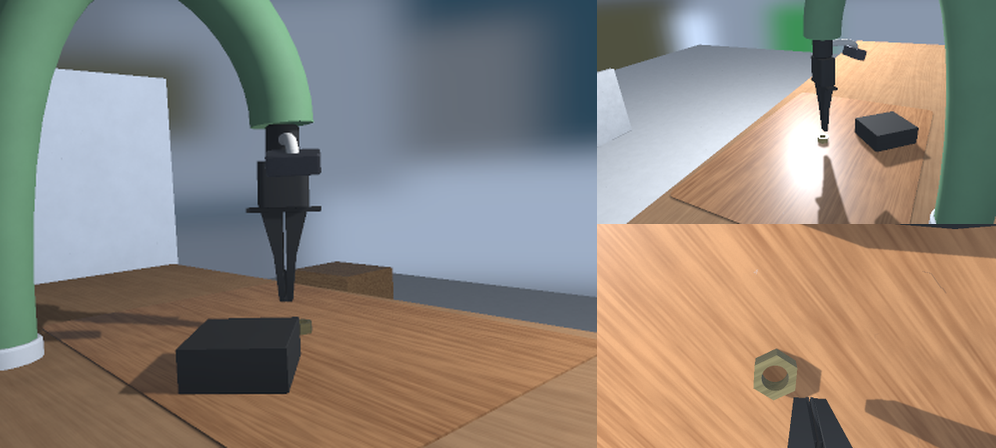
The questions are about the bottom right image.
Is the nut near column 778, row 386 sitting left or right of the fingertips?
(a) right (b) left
b
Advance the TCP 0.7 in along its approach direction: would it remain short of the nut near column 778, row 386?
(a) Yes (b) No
a
